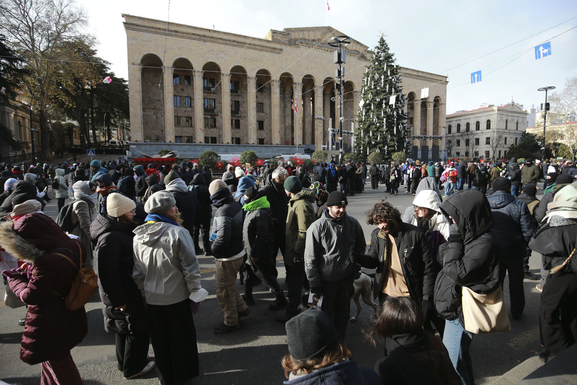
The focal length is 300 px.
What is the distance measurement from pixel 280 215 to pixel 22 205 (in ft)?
11.4

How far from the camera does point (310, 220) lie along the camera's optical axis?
416 cm

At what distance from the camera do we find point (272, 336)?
3.73 m

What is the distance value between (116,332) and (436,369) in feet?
9.45

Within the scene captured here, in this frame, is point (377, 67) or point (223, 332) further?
point (377, 67)

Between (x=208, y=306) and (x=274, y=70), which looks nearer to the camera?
(x=208, y=306)

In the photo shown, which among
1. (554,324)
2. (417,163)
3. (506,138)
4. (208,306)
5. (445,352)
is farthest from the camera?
(506,138)

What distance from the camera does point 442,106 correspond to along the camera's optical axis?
56.5 metres

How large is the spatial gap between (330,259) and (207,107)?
42.8m

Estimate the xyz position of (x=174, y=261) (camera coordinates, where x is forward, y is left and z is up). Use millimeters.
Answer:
(2754, 1046, -635)

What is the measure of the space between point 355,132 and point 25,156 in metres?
39.9

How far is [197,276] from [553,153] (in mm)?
56797

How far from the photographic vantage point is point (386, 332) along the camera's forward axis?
1.86 meters

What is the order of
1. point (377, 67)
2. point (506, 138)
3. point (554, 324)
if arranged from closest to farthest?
1. point (554, 324)
2. point (377, 67)
3. point (506, 138)

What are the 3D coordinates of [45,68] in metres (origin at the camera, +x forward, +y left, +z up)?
(29.58, 23.94, 12.21)

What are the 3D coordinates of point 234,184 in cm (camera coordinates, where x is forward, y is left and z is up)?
(738, 133, 21)

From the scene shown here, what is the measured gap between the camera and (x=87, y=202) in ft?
16.5

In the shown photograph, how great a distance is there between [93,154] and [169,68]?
1750cm

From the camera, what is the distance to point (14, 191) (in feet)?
15.8

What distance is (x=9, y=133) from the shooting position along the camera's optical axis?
27.3 meters

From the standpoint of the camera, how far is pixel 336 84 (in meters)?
22.0

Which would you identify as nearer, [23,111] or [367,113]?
[367,113]

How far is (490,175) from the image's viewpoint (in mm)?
15000
